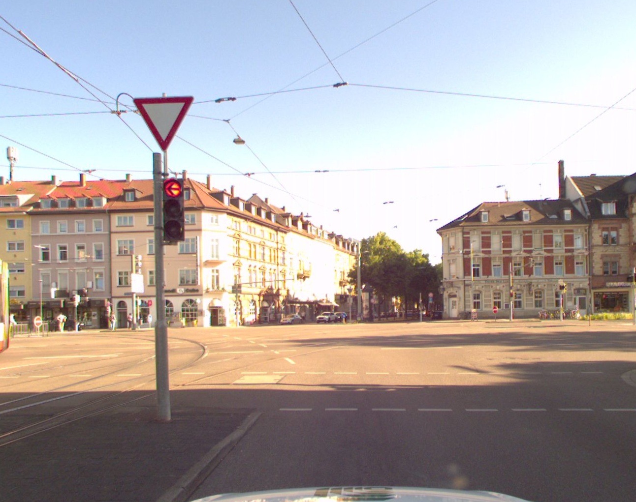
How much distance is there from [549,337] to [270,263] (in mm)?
55209

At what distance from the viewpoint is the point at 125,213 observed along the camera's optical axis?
6071cm

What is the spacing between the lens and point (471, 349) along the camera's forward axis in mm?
15359

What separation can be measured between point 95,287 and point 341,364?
55604mm

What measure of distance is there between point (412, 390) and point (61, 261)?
203 feet

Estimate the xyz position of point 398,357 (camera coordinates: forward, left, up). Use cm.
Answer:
(1360, -240, -307)

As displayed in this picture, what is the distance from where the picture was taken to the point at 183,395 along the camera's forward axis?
793cm

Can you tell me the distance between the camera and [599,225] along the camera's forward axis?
55925mm

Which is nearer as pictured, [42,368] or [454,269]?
[42,368]

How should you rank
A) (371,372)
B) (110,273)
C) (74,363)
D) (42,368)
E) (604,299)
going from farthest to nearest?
(604,299), (110,273), (74,363), (42,368), (371,372)

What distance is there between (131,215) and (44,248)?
11.3 meters

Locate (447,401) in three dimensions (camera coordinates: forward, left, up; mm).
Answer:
(7260, -2062, -2367)

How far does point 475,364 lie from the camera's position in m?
11.7

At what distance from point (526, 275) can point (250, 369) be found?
5205 cm

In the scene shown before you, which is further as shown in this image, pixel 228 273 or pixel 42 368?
pixel 228 273

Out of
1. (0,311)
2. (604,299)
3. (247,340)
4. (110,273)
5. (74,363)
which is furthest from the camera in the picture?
(604,299)

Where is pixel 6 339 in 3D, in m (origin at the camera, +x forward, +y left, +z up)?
(16.63, 10.50, -3.01)

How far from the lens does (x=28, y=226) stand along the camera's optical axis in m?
61.5

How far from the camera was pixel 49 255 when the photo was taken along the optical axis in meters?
60.9

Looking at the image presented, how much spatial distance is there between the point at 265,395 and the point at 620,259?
60.3 metres

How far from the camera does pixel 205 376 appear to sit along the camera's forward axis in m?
10.4

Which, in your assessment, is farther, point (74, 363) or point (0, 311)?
point (0, 311)

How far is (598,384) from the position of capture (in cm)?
861
